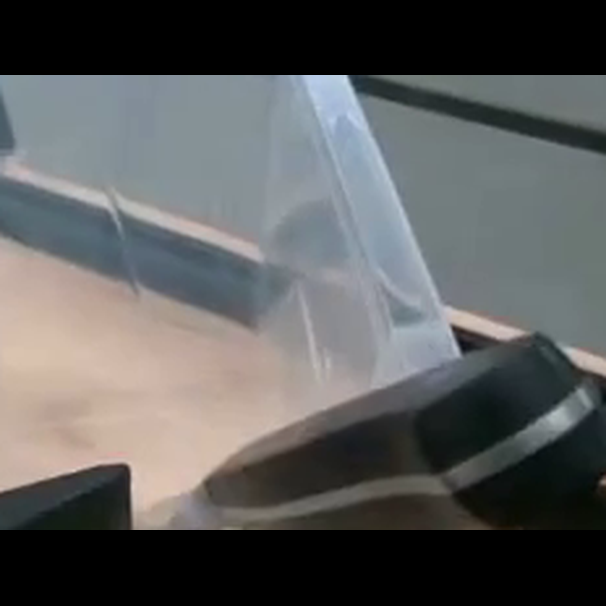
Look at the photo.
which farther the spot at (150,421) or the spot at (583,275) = The spot at (583,275)
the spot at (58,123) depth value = 10.2 inches
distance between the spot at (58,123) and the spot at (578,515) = 8.4 inches
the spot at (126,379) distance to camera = 13.2 inches
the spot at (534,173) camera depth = 72.2 inches
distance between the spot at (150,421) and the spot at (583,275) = 56.6 inches
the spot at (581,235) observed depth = 67.3 inches
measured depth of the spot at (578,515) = 3.5 inches
